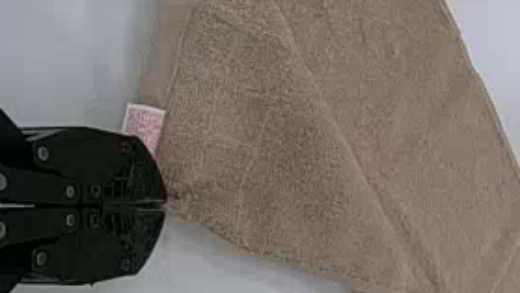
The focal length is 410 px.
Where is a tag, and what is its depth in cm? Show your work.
Position in the image: (146, 124)
Opposite edges: (124, 123), (162, 132)
Size in the image = √((162 − 124)² + (132 − 123)²) = 39 px
Physical size ≈ 1.8 cm
Distance = focal length × physical size ÷ size in the image = 410 × 1.8 ÷ 39 = 18.9 cm
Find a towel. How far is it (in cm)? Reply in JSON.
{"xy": [325, 152], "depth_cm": 24.7}
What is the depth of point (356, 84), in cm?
28.0
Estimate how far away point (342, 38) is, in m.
0.27
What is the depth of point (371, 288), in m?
0.29
